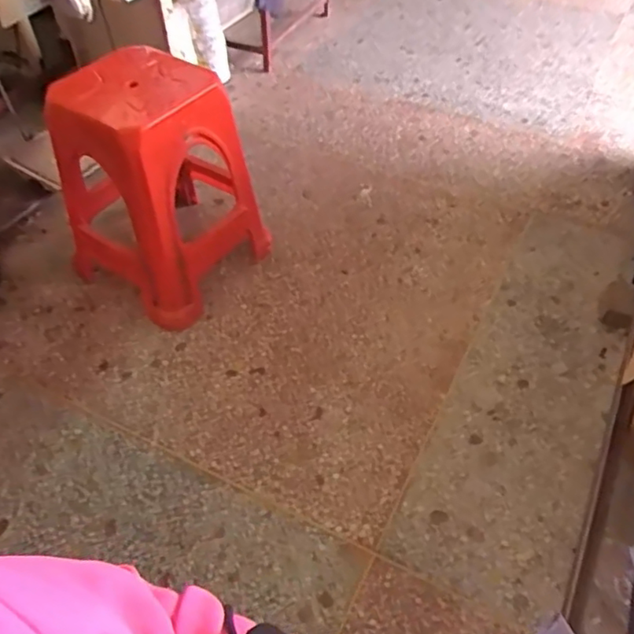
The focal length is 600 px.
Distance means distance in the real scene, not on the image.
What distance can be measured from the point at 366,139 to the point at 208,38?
940 millimetres

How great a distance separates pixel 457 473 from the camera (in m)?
1.257

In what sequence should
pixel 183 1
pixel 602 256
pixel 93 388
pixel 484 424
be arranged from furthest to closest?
pixel 183 1
pixel 602 256
pixel 93 388
pixel 484 424

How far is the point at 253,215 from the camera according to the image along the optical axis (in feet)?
5.450

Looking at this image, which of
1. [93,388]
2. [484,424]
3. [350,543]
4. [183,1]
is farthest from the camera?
[183,1]

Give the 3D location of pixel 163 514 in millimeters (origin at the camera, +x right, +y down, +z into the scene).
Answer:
(-317, 407, 1246)

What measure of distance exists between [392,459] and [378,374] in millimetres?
229

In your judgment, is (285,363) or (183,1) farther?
(183,1)

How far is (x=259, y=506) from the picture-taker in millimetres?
1237

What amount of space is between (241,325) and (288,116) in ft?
3.509

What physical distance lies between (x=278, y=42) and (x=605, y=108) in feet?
4.632

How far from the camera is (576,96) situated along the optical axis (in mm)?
2229

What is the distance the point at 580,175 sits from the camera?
1.901 meters

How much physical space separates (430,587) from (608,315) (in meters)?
0.803

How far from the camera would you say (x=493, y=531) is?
1176 mm

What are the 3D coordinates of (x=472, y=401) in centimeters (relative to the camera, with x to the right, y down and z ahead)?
(35.3, 19.2, 137.4)

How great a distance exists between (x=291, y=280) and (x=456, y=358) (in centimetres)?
49.9

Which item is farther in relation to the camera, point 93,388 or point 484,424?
point 93,388

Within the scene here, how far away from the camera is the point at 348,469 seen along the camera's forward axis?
128.2cm

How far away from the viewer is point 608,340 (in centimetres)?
146.0

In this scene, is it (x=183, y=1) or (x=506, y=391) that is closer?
(x=506, y=391)

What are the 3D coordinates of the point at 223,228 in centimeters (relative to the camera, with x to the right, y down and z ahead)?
(-23.5, -22.1, 151.0)

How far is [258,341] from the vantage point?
1535mm
